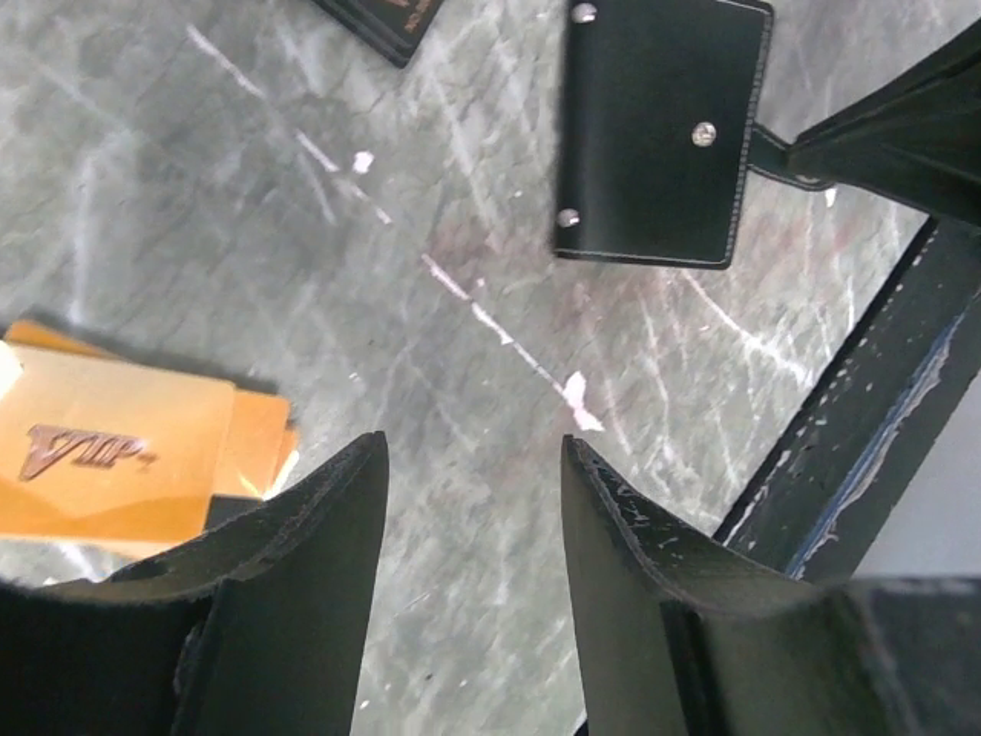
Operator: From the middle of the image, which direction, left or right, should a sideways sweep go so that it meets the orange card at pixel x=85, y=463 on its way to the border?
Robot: left
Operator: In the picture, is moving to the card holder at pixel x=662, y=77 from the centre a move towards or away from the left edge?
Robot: away from
